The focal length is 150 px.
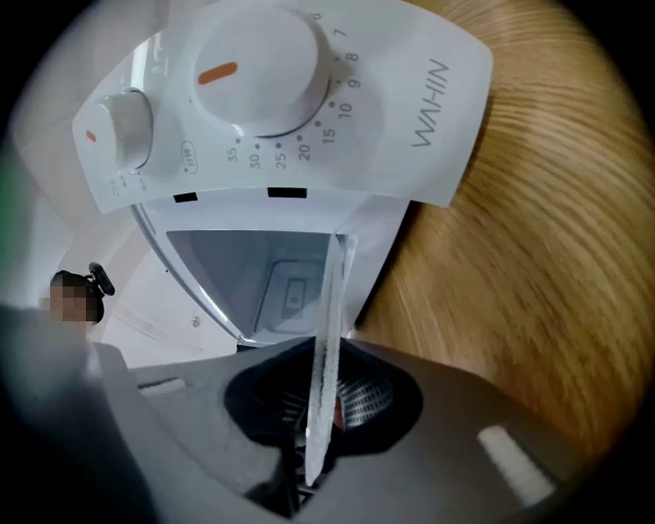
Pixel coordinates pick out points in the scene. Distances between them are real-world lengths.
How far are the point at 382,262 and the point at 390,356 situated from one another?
0.073 m

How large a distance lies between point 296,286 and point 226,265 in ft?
0.683

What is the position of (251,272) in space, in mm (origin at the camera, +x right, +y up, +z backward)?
(-164, -23, -313)

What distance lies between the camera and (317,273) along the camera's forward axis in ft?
1.414

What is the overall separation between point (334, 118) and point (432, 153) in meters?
0.039

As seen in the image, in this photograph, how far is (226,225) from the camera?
0.101 m

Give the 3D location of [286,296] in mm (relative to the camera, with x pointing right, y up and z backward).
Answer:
(-105, -87, -379)

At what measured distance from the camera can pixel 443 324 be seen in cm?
7.0

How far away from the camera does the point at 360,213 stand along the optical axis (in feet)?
0.311

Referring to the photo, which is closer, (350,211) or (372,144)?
(372,144)

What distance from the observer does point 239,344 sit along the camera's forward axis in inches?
11.66

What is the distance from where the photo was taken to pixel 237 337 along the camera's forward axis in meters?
0.281

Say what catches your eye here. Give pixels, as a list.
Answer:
- dial panel (267, 72)

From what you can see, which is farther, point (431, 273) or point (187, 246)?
point (187, 246)

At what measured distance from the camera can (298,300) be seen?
37.6cm

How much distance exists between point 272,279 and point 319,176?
37.9 cm

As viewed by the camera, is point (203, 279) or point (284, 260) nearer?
point (203, 279)

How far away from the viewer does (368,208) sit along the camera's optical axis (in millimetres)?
92
